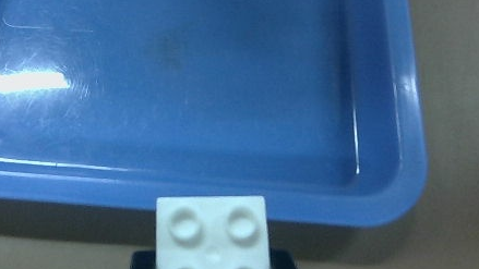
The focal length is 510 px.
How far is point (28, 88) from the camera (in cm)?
29.7
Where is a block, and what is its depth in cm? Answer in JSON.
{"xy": [213, 263], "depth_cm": 14.2}
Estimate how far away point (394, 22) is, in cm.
28.3
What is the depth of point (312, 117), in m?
0.291
